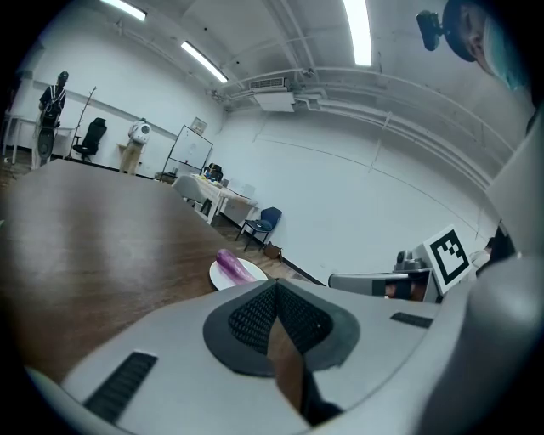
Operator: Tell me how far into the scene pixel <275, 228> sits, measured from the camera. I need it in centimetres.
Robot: 236.7cm
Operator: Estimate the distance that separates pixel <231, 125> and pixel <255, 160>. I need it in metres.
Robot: 1.809m
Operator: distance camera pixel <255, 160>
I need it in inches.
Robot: 108.1in
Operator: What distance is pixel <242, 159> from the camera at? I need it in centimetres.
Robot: 291.5cm
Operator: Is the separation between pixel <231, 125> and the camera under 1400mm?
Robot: no
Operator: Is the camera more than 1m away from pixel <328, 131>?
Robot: yes
